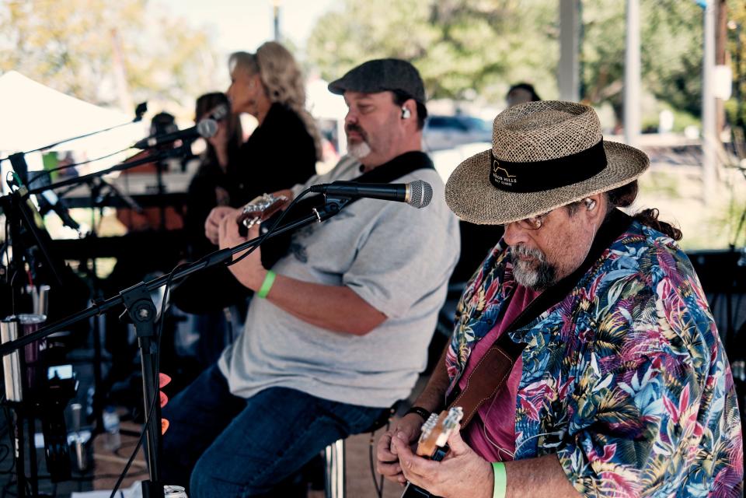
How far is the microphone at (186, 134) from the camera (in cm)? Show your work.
Edge pixels: (136, 148), (217, 121)
Actual size across the line of sight ≈ 26.8 cm
Size in pixels = √((217 − 136)² + (148 − 121)²) = 85 px
Focal length ≈ 720 px
Depth = focal length × actual size ÷ size in pixels = 720 × 26.8 ÷ 85 = 227.0 cm
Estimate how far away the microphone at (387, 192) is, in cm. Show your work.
Edge pixels: (309, 190), (432, 190)
Actual size across the line of sight ≈ 26.9 cm
Size in pixels = 432 − 309 = 123 px
Depth = focal length × actual size ÷ size in pixels = 720 × 26.9 ÷ 123 = 157.5 cm
